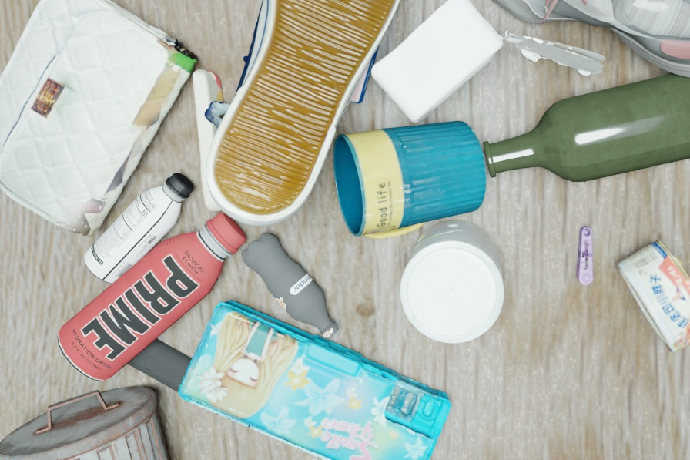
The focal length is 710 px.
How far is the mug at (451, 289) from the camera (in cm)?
58.5
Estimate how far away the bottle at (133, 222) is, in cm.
63.9
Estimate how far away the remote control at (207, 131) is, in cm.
62.8
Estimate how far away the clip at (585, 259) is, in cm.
61.5
